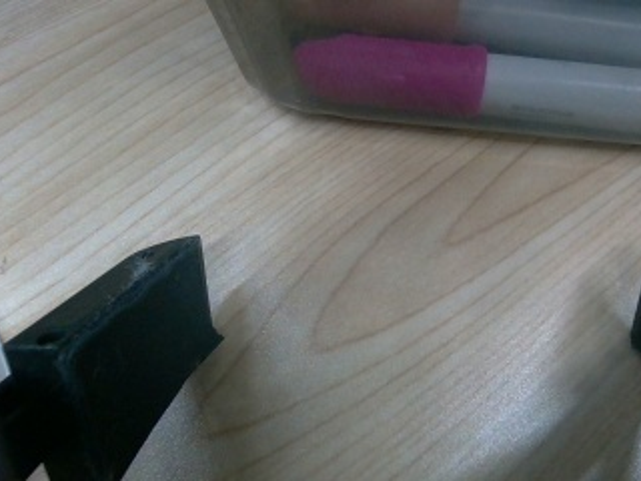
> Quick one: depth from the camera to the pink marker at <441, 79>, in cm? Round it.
10
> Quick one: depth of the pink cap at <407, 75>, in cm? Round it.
10
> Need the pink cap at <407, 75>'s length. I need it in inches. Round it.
2
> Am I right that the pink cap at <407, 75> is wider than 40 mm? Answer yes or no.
No
